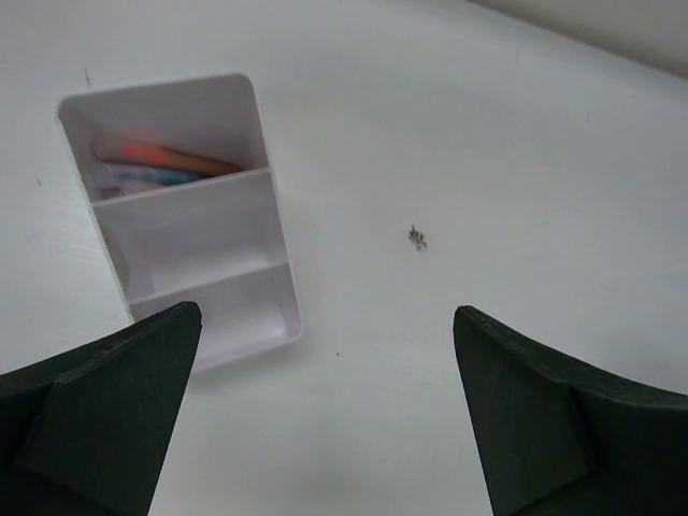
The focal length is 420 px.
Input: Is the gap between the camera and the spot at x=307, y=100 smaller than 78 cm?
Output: Yes
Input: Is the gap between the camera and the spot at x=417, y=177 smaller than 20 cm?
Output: No
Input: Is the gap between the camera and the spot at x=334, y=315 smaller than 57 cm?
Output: Yes
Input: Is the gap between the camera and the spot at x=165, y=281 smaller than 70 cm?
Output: Yes
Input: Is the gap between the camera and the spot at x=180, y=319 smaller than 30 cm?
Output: Yes
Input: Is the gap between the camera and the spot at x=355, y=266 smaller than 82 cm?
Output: Yes
